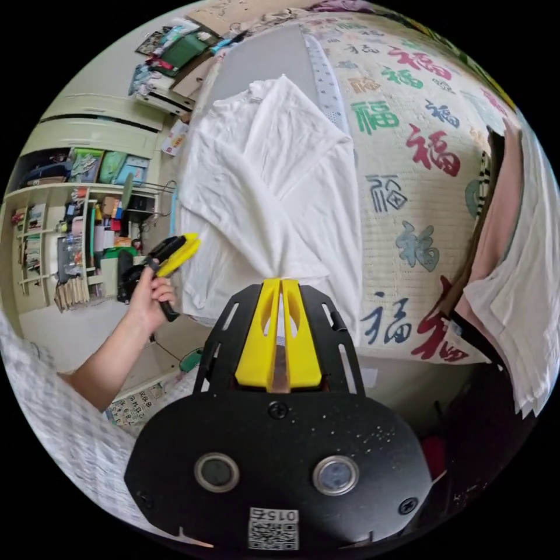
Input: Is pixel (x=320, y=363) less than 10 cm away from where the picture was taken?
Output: Yes.
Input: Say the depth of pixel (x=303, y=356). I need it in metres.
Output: It's roughly 0.068 m from the lens.
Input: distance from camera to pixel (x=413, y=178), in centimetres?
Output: 21.6 cm from the camera.
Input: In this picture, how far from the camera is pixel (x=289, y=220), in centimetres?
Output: The depth is 32.8 cm.
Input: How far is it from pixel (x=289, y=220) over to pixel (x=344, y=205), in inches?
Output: I get 4.5 in.
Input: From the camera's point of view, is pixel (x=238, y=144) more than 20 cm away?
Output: Yes.
